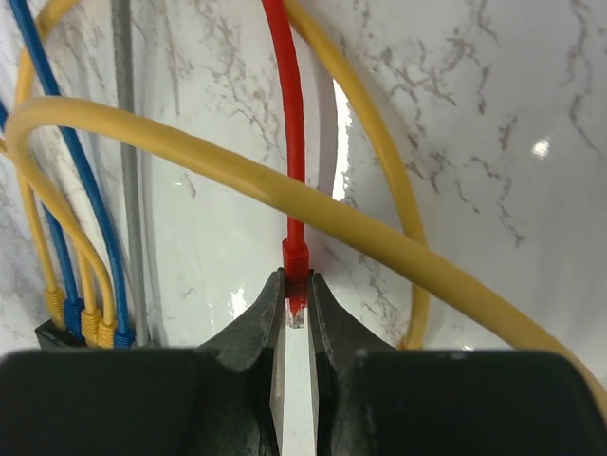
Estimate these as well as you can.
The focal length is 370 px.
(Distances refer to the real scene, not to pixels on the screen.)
How far is point [197, 275] from point [95, 73]? Tell me briefly. Around 10.2 centimetres, point to point.
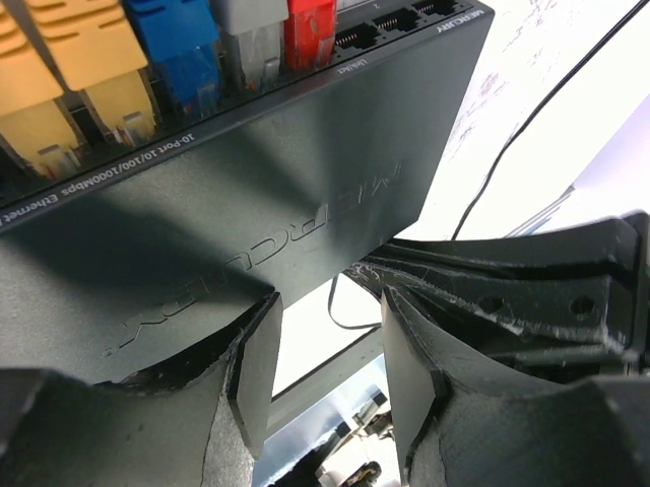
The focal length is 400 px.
How far is point [581, 46] from point [325, 343]? Tell me briefly. Around 28.0 centimetres, point to point.
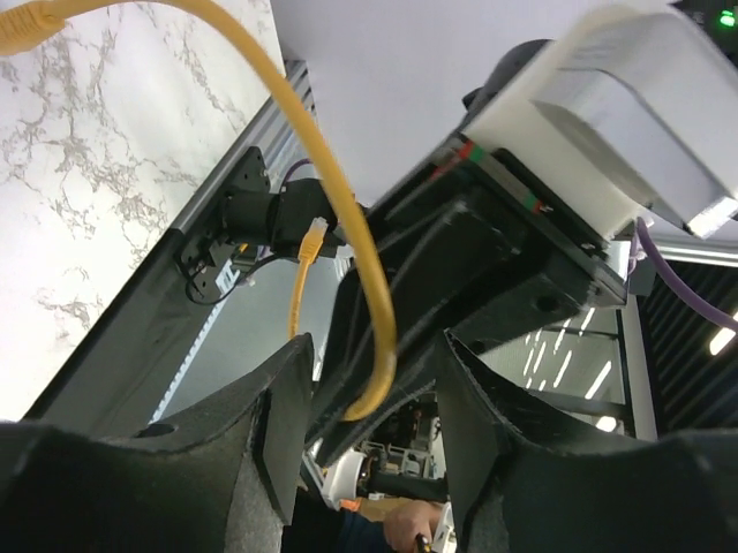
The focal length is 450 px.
How far is point [518, 198] from point [193, 218]? Tell me briefly. Around 40.9 centimetres, point to point.
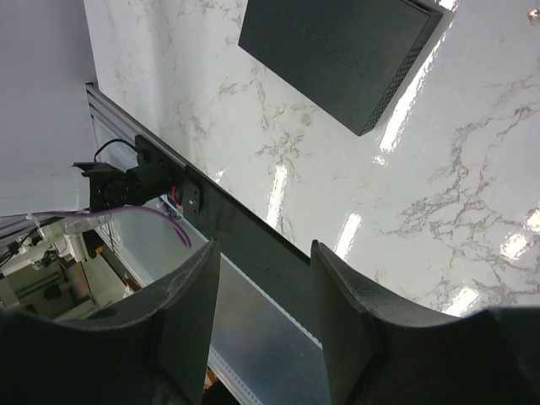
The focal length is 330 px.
How far is point [350, 131] from point [186, 122]? Tell me briefly. Around 28.0 centimetres, point to point.
